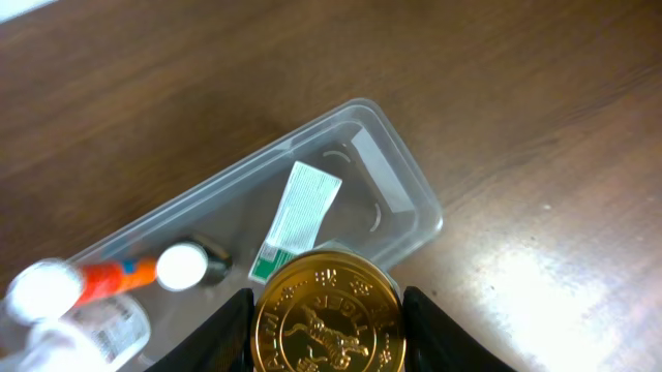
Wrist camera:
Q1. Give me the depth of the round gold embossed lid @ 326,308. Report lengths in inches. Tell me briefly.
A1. 3.4 inches, roughly.

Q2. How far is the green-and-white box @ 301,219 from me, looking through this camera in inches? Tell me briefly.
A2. Around 12.8 inches.

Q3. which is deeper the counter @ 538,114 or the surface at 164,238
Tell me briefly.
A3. That's the counter @ 538,114.

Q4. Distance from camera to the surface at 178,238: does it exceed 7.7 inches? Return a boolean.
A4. True

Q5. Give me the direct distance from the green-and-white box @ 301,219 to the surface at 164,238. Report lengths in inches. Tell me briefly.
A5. About 5.6 inches apart.

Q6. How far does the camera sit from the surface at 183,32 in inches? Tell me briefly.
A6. 14.4 inches.

